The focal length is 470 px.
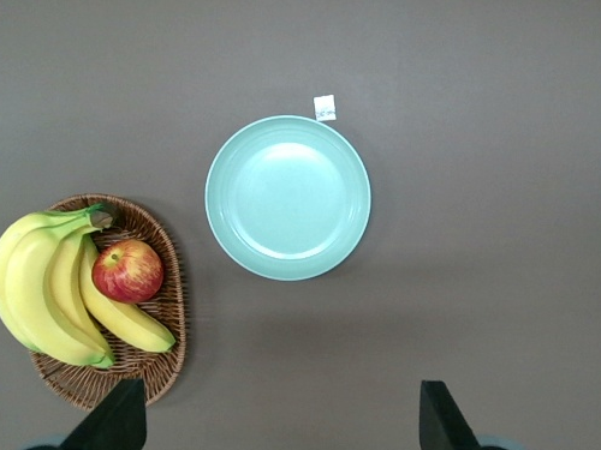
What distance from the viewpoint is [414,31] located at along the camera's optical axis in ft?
1.775

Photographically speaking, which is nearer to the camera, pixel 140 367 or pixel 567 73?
pixel 567 73

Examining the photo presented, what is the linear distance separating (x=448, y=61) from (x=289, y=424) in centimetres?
50.0

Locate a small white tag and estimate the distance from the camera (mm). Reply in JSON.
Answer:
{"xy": [326, 106], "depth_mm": 560}

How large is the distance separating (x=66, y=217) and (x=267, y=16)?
1.104ft

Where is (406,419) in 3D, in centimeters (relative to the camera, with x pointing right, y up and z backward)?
(13.8, -25.2, -60.2)

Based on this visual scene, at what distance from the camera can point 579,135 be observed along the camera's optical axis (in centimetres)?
53.8

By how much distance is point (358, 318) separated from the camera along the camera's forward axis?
59.0 centimetres

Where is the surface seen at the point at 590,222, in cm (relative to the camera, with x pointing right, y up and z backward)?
(35.1, 0.3, -55.0)

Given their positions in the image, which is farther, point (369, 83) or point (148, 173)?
point (148, 173)

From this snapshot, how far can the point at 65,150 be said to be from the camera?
599 millimetres

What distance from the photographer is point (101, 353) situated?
0.576 metres

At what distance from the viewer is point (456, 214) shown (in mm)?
563

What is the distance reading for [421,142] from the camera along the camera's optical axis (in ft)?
1.825

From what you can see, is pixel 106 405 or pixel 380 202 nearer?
pixel 106 405

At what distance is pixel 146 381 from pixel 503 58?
0.607 metres

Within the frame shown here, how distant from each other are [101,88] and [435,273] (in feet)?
1.565

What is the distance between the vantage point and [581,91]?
1.747 ft
